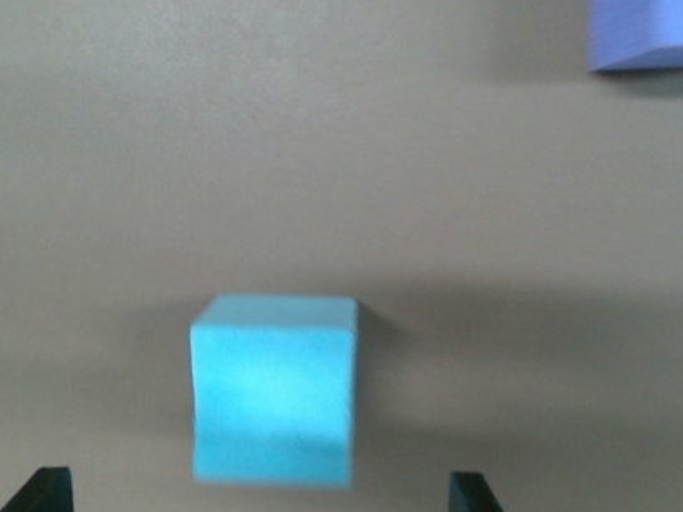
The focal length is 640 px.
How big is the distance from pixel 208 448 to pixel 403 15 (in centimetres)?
19.4

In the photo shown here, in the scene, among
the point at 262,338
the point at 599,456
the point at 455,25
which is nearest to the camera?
the point at 262,338

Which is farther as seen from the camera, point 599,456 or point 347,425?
point 599,456

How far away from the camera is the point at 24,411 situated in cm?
30.8

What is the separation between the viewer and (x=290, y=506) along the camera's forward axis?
309 mm

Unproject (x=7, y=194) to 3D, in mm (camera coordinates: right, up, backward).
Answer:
(-157, 29, -293)

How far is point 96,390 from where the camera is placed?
305 mm

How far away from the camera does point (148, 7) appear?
0.278 metres

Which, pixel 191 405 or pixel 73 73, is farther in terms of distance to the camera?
pixel 191 405

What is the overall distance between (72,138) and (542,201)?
0.213 metres

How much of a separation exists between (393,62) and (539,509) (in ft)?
0.704

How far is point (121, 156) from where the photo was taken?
0.288 meters

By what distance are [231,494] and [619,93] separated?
25.3cm

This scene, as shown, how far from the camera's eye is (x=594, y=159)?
278 mm

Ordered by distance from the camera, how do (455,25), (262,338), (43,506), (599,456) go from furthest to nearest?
(599,456)
(455,25)
(262,338)
(43,506)

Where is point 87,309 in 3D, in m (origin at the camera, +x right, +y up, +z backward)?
(-0.121, -0.025, -0.299)

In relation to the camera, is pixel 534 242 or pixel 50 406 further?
pixel 50 406

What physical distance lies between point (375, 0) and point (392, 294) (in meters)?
0.128

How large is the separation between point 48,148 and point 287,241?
11.9 centimetres

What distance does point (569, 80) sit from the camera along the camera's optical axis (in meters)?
0.273

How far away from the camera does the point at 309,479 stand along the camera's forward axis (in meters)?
0.244

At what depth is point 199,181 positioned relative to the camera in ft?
0.945

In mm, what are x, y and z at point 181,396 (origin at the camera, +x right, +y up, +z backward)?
(-77, -67, -303)
